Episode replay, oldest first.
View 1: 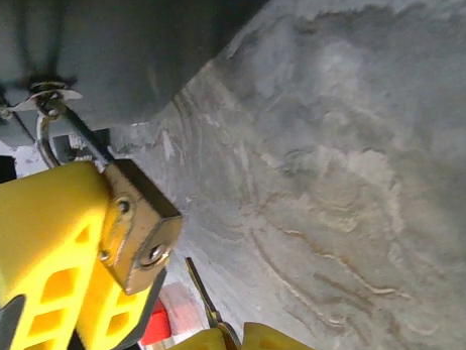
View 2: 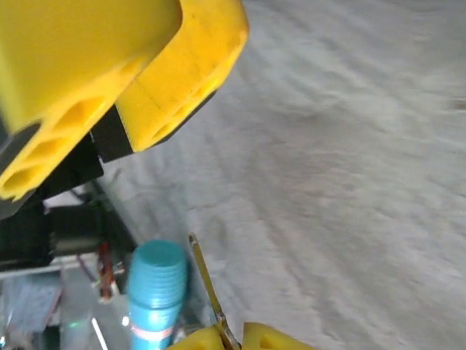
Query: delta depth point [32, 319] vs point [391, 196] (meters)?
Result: Point [32, 319] is 0.669 m farther back.
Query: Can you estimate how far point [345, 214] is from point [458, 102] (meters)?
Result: 0.062 m or so.
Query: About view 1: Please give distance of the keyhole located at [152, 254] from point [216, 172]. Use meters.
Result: approx 0.063 m
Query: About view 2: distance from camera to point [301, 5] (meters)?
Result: That's 0.189 m.
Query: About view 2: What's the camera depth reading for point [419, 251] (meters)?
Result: Around 0.140 m.
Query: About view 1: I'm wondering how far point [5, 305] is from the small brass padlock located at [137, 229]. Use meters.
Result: Around 0.038 m, point to point.
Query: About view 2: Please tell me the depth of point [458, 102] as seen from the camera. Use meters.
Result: Looks like 0.128 m.
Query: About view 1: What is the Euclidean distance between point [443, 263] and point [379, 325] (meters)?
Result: approx 0.026 m
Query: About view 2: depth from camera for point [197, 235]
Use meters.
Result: That's 0.285 m.
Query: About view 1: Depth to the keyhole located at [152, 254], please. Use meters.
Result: Close to 0.106 m.
